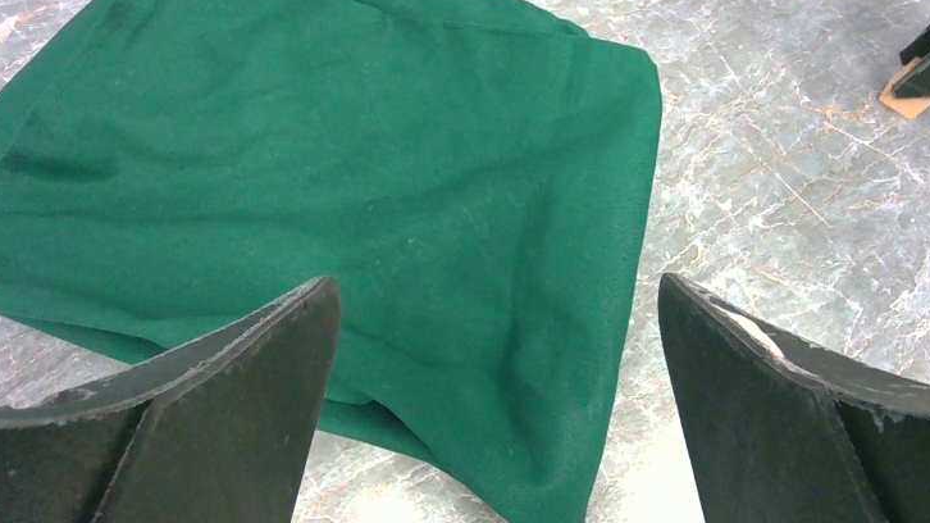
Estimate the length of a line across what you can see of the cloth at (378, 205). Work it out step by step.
Actual size ≈ 37.4 cm
Edges: (26, 65), (629, 306)
Size in the image = √((629 - 26)² + (306 - 65)²) = 649 px
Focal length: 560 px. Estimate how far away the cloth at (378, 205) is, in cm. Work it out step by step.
Depth = focal length × actual size / size in the image = 560 × 37.4 / 649 = 32.3 cm
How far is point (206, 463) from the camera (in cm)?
8.2
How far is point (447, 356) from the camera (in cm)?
29.1
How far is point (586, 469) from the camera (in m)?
0.262
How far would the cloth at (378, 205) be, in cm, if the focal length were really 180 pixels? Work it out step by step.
Depth = focal length × actual size / size in the image = 180 × 37.4 / 649 = 10.4 cm
